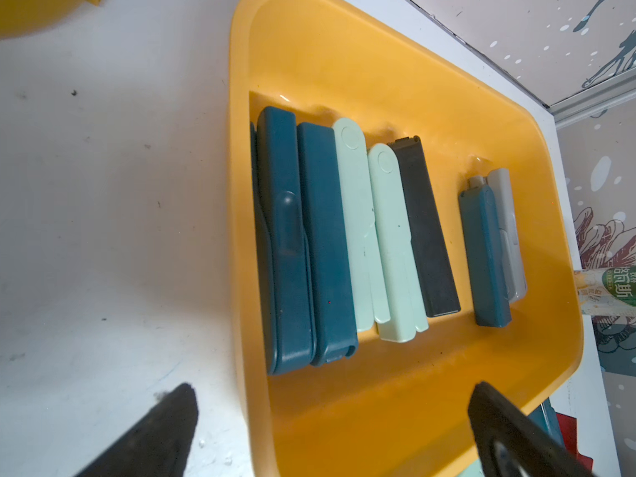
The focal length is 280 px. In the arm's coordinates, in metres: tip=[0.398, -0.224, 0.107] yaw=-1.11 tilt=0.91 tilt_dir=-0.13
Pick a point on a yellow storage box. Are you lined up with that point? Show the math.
Yellow storage box: pixel (367, 70)
Spot straight below the gripper: (264, 368)
Gap right in the picture: about 0.057 m
Gap up in the picture: about 0.182 m
Picture right, in the arm's axes = (cos(yaw), sin(yaw)) = (cos(-1.11), sin(-1.11)) = (0.445, -0.896)
Picture up, in the arm's axes = (-sin(yaw), cos(yaw)) = (0.896, 0.445)
Move = gap right * picture right + gap up * picture up = 0.057 * (0.445, -0.896) + 0.182 * (0.896, 0.445) = (0.188, 0.030) m
Goal = tip + move = (0.398, -0.224) + (0.188, 0.030) = (0.586, -0.194) m
Length of the move = sqrt(0.188^2 + 0.030^2) = 0.190 m
Lined up (within 0.02 m)? 0.190 >= 0.02, so no
